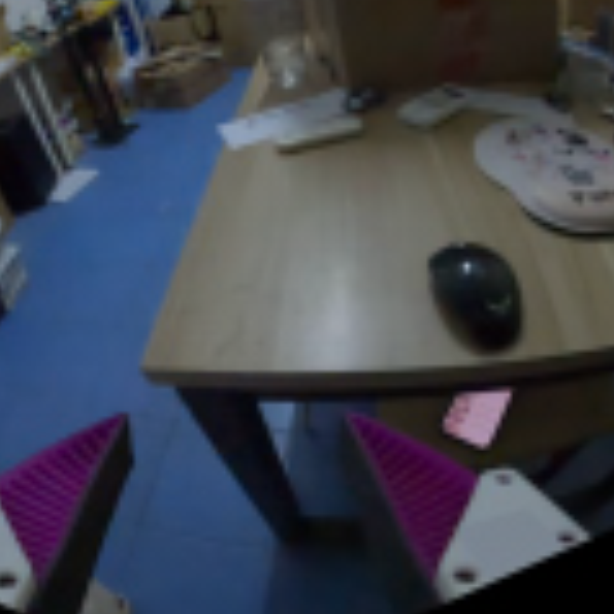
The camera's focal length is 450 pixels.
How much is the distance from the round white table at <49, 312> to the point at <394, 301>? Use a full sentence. No round white table in view, so I can't say.
Locate a black computer mouse with one point. <477, 291>
distance from camera to the wooden table at <317, 265>? Use a full sentence. Seen from the camera, the wooden table at <317, 265> lies at a depth of 41.2 centimetres.
